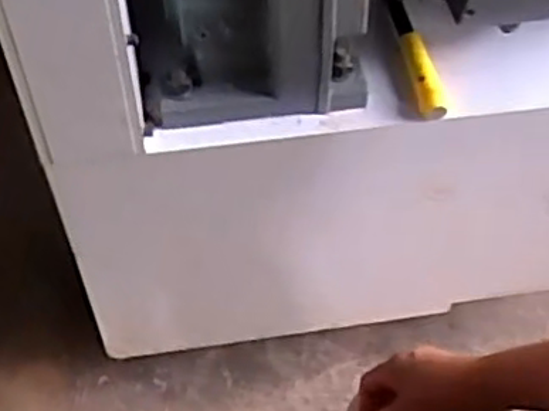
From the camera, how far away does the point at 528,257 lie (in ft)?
4.141

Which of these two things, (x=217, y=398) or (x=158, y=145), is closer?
(x=158, y=145)

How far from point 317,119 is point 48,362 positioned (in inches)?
30.78

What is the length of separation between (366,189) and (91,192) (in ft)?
1.075

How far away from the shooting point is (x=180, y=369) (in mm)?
1482

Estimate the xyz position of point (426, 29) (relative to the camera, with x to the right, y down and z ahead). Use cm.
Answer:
(17.7, -20.6, 99.6)

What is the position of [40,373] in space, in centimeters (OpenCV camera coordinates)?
(-39.1, 27.9, 149.0)

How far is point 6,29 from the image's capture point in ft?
2.563

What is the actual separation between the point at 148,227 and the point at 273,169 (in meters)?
0.179

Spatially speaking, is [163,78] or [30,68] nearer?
[30,68]

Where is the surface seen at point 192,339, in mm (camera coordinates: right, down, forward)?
(-123, 200, 1329)

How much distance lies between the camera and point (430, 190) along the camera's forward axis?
3.585 feet

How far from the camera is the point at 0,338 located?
147.7 centimetres

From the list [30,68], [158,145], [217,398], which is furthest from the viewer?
[217,398]

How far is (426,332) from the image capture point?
1.525 meters

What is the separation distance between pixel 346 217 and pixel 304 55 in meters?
0.264

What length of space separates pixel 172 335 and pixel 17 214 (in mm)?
321

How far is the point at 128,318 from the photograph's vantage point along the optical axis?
1246 mm

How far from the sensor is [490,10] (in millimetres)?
878

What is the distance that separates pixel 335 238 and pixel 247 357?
0.413 m

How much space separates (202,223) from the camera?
106.8 centimetres

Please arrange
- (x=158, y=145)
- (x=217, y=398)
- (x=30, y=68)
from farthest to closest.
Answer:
(x=217, y=398) > (x=158, y=145) > (x=30, y=68)
